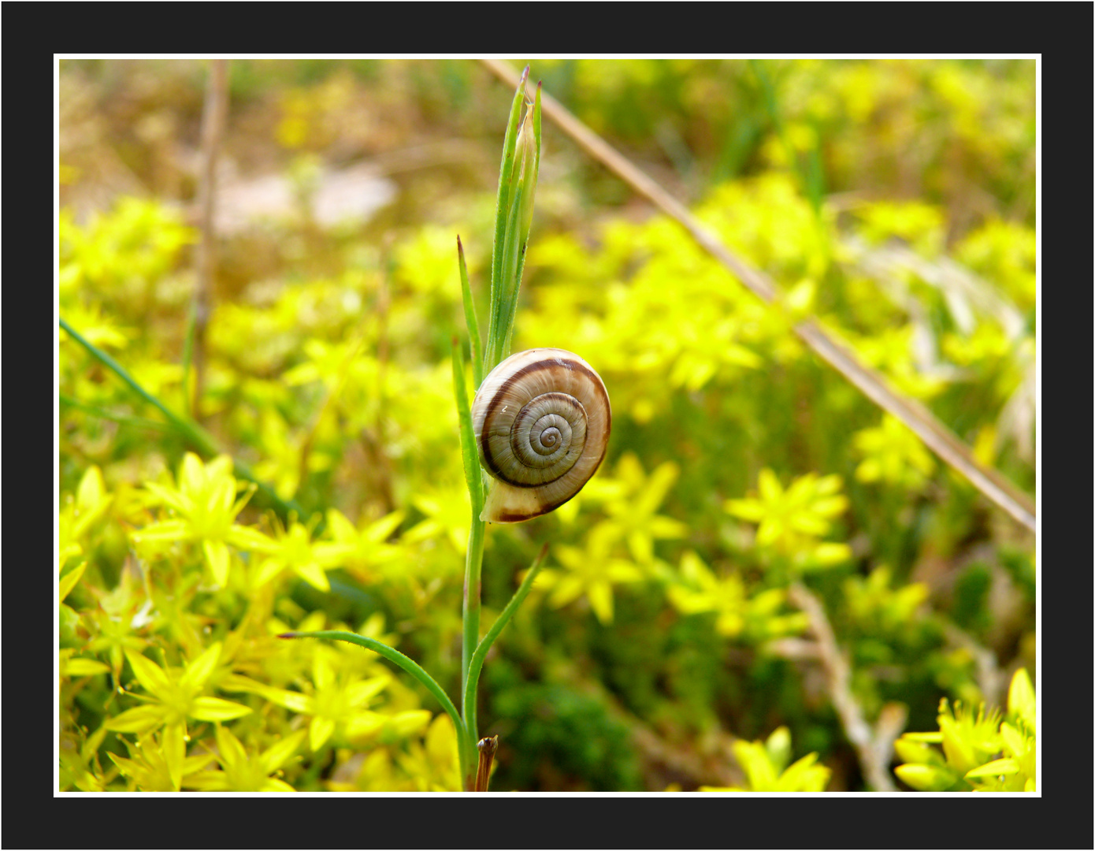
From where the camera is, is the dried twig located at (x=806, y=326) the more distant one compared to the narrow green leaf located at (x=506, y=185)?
yes
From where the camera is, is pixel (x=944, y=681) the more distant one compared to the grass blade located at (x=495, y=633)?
yes
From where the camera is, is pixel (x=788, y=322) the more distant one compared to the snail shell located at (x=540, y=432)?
yes
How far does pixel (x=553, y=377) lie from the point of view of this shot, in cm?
8.1 cm
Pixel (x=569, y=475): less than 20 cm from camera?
yes
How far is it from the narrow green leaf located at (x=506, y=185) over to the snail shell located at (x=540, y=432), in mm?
19 mm
